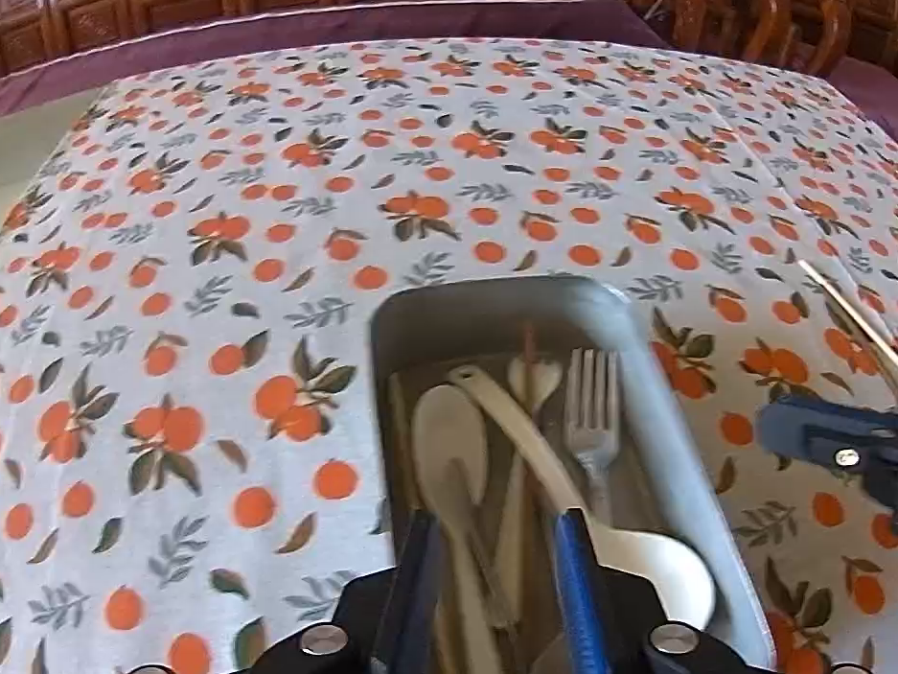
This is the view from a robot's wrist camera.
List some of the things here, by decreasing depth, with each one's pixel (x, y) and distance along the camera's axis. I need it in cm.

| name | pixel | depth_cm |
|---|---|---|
| metal fork | [591, 402] | 29.1 |
| metal spoon | [547, 373] | 28.6 |
| white plastic spoon | [683, 584] | 21.3 |

